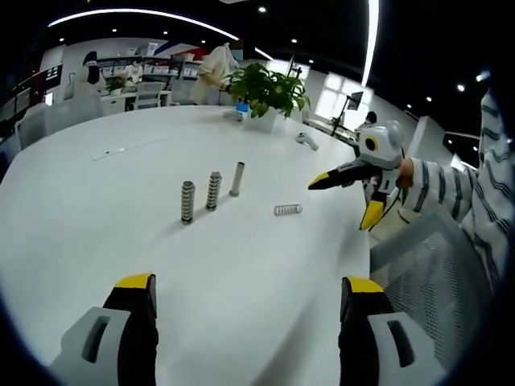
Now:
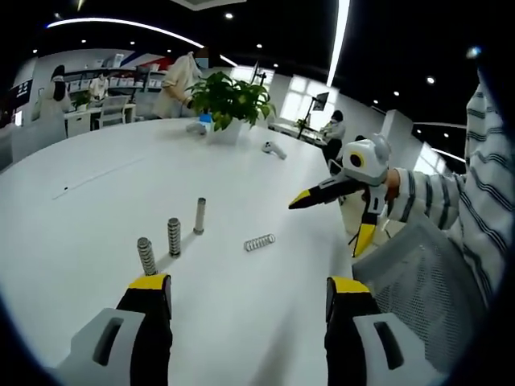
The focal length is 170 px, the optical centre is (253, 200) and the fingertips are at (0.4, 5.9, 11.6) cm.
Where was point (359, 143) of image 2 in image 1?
[374, 128]
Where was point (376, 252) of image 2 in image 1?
[393, 237]
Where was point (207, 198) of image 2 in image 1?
[245, 163]
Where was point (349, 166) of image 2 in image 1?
[365, 149]
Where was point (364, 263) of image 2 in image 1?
[381, 247]
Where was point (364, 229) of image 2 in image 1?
[372, 205]
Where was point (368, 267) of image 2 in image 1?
[385, 251]
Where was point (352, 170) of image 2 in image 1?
[367, 154]
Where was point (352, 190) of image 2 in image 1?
[367, 176]
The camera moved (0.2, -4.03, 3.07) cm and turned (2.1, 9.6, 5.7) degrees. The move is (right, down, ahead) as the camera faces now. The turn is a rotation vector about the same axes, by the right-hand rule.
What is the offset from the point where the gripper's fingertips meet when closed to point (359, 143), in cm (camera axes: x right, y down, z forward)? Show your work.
Same point in image 1: (374, 128)
Lens distortion: too large to triangulate
Depth by eye ≈ 22.5 cm
Right of the camera ≈ 17.0 cm
Down from the camera ≈ -9.1 cm
Offset = (right, down, depth) - fingertips = (17.0, -9.1, 22.5) - (0.4, 5.9, 11.6) = (16.6, -15.0, 10.9) cm
Would closing now pinch that exact spot? no
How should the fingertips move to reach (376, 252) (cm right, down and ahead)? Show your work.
Same point in image 1: (393, 237)
Lens distortion: too large to triangulate
Depth by eye ≈ 23.6 cm
Right of the camera ≈ 22.1 cm
Down from the camera ≈ 9.3 cm
Offset = (right, down, depth) - fingertips = (22.1, 9.3, 23.6) - (0.4, 5.9, 11.6) = (21.7, 3.4, 12.0) cm
Would closing now pinch that exact spot? no
